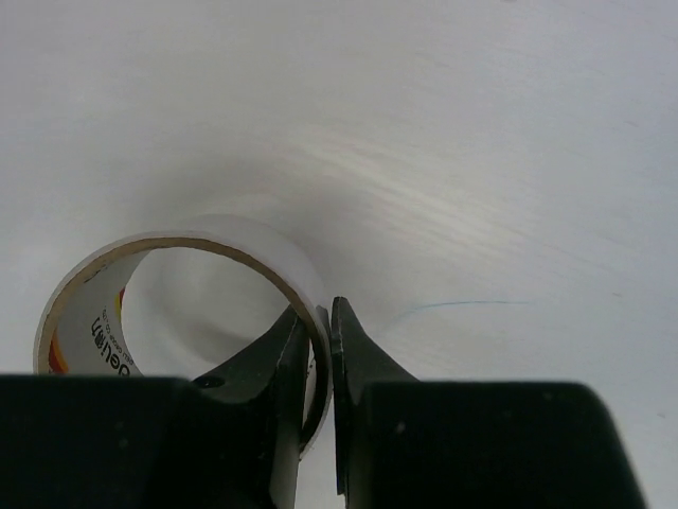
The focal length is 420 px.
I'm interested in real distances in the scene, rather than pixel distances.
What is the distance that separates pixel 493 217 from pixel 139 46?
0.580 feet

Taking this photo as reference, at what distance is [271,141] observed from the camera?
187 mm

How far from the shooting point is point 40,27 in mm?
177

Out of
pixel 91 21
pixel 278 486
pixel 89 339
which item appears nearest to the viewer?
pixel 278 486

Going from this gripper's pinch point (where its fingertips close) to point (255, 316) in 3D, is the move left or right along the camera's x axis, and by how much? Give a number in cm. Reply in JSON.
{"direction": "left", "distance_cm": 3.3}

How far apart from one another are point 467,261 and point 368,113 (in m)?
0.083

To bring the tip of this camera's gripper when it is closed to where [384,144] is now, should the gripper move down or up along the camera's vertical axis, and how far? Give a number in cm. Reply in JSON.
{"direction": "up", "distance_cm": 6.9}

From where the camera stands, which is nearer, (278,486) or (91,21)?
(278,486)

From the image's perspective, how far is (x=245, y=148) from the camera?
0.613 ft

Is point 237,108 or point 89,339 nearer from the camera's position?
point 89,339

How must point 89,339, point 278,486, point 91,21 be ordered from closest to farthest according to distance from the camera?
point 278,486 → point 89,339 → point 91,21

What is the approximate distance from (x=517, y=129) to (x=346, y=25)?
0.296ft

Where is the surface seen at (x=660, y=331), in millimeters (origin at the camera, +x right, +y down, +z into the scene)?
(161, 35, 205)

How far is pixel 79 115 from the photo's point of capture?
182 mm

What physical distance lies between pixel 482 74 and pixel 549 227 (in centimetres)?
7.7

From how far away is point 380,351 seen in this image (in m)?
0.096

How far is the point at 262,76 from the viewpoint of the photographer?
18.3 cm

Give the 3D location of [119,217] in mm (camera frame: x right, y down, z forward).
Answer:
(-101, -20, 189)

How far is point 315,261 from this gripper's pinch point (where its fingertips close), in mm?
48

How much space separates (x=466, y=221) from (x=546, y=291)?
5.3cm

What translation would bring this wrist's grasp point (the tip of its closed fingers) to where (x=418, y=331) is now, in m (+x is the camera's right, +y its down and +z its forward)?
(0.045, 0.017, 0.051)

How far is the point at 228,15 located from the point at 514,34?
127 mm

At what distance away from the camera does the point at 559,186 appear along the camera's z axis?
0.636 feet

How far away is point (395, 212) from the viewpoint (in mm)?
193

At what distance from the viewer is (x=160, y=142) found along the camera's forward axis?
0.607 ft

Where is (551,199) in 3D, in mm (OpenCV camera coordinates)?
(100, -29, 195)
